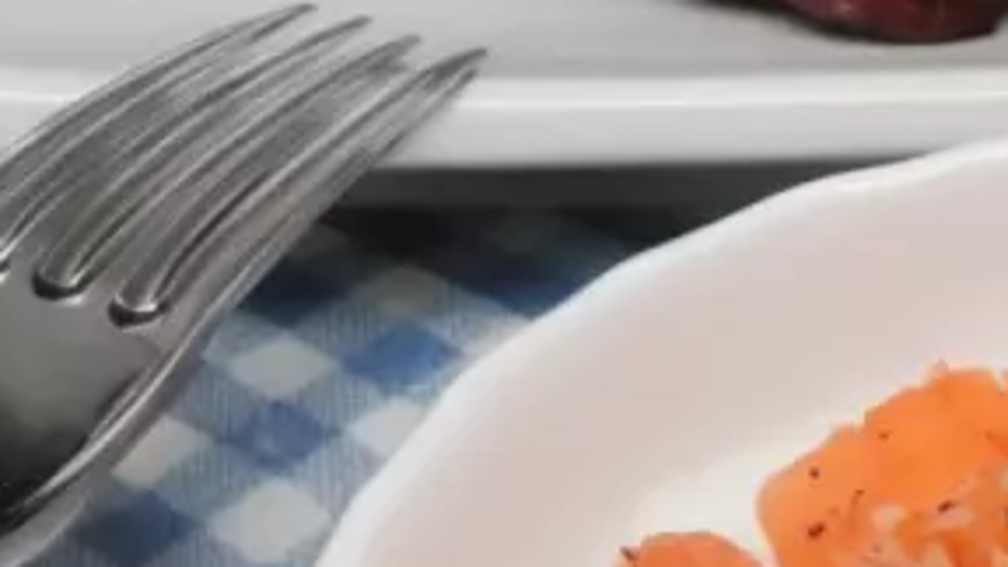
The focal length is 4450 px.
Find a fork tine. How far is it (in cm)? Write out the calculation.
Position in the image: (278, 197)
Edges: (120, 320), (477, 50)
Size in pixels = √((477 − 120)² + (320 − 50)²) = 448 px
True size ≈ 3.5 cm
Distance = focal length × true size ÷ size in pixels = 4450 × 3.5 ÷ 448 = 34.8 cm
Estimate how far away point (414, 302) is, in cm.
37.7
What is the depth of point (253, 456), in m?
0.361
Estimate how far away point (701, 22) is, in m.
0.390
